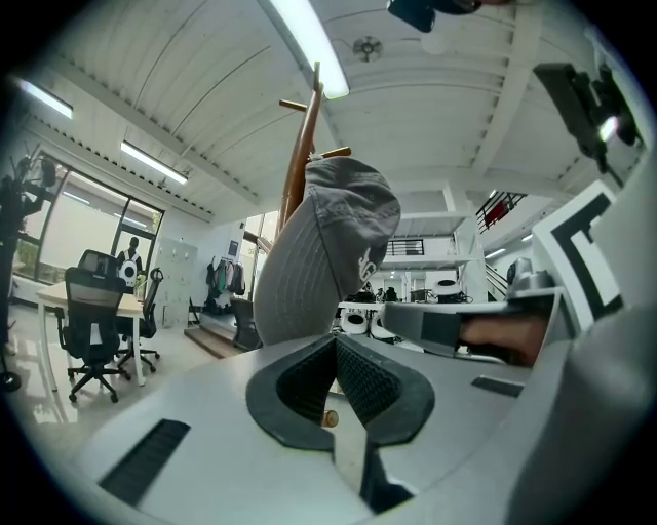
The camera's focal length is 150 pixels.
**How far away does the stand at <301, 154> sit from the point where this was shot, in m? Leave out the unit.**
0.22

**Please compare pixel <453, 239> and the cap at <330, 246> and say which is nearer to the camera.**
cap at <330, 246>

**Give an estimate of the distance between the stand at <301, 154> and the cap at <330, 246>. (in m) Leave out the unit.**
0.20

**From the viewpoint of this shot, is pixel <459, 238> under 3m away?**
yep

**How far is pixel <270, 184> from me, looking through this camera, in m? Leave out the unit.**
2.42

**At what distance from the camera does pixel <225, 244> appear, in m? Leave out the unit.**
3.91

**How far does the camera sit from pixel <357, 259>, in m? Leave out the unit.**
0.13

